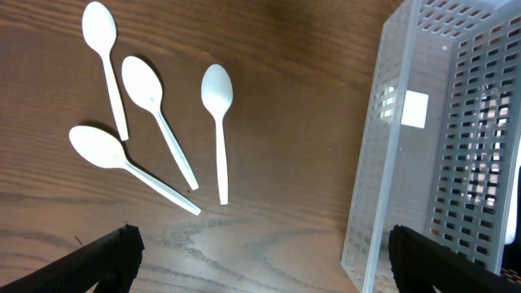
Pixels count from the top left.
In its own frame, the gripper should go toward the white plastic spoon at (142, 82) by 14.0 cm to the left and 0.5 cm up.
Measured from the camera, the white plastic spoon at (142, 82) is 30.7 cm away.
